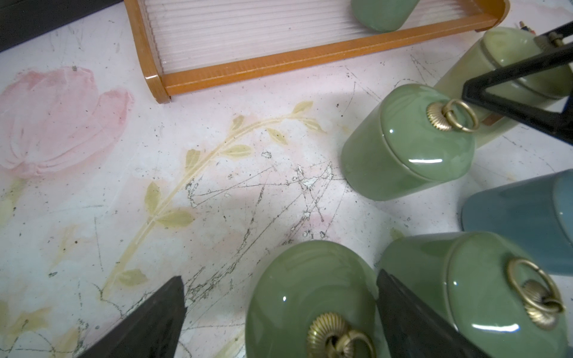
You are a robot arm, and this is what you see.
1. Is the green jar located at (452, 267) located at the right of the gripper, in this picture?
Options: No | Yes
Yes
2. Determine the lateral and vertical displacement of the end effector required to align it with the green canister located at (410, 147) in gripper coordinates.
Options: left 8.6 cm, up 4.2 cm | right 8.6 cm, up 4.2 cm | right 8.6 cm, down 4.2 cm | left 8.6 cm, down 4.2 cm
right 8.6 cm, up 4.2 cm
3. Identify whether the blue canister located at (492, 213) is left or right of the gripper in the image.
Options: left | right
right
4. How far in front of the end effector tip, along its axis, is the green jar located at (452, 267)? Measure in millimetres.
16 mm
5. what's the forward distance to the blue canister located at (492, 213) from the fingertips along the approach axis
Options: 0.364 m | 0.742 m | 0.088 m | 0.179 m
0.088 m
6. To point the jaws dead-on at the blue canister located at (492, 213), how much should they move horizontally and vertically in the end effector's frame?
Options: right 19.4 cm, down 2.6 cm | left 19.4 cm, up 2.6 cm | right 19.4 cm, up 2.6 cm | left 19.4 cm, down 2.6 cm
right 19.4 cm, down 2.6 cm
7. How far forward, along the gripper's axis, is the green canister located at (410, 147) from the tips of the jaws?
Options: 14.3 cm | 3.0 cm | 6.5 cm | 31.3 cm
6.5 cm
